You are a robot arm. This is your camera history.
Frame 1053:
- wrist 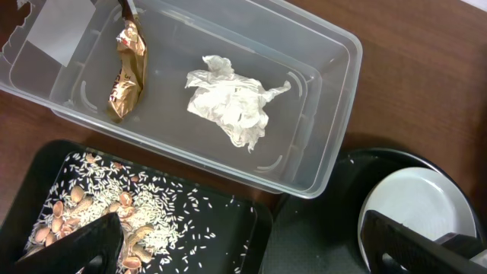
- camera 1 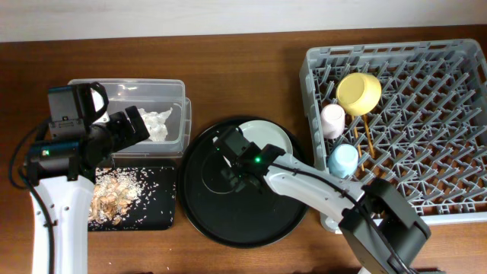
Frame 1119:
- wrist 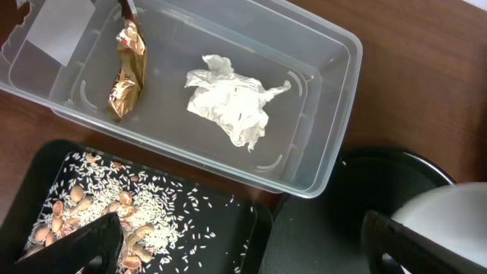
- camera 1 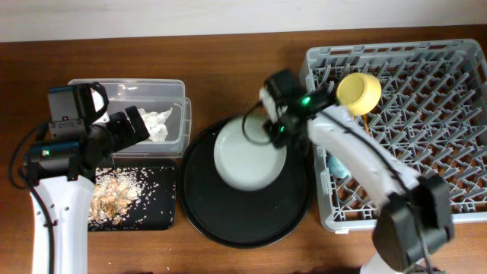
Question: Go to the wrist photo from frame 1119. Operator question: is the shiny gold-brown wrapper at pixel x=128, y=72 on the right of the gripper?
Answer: no

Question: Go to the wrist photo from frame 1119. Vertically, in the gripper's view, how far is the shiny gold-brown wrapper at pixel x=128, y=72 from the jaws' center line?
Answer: That's 0.013 meters up, gripper frame.

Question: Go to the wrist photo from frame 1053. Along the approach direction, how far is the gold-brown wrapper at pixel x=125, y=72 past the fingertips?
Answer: About 0.225 meters, forward only.

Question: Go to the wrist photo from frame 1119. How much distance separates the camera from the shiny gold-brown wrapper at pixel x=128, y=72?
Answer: Roughly 0.292 meters from the viewpoint.

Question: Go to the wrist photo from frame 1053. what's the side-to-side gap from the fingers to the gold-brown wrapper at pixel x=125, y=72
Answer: It comes to 0.140 meters left.

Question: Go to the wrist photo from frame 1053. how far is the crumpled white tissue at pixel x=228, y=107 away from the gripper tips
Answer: approx 0.215 meters

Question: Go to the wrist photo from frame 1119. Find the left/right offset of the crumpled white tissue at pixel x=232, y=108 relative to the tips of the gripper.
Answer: Maybe 0.014 meters left.

